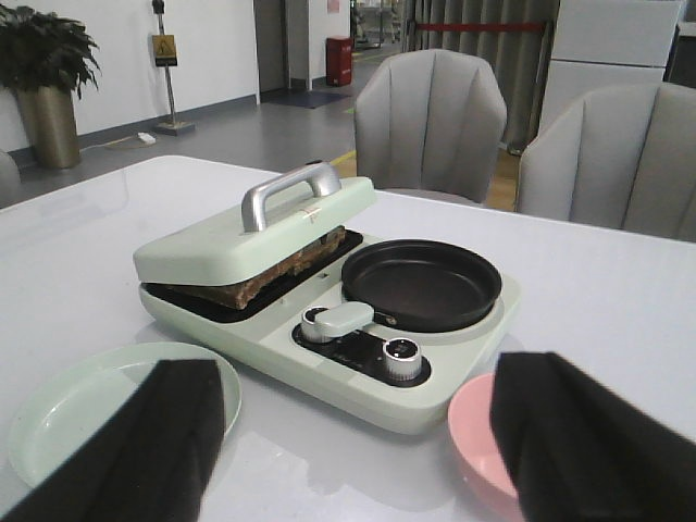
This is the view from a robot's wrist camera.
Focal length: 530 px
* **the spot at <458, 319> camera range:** 1.6 ft
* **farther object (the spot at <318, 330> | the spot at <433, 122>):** the spot at <433, 122>
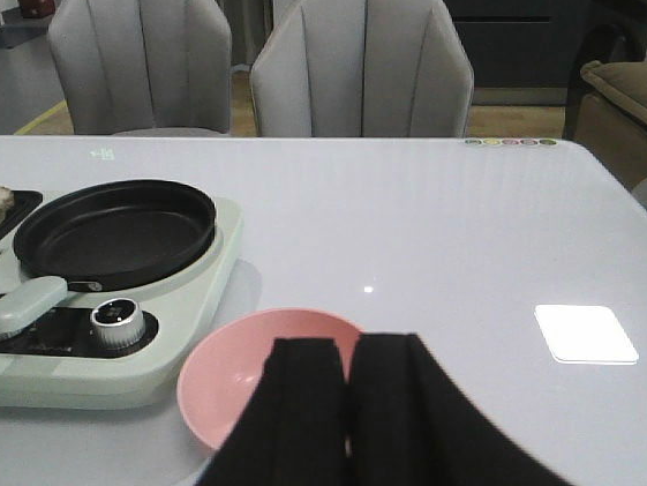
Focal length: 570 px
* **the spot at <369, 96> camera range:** 4.2 ft
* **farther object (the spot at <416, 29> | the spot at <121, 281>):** the spot at <416, 29>
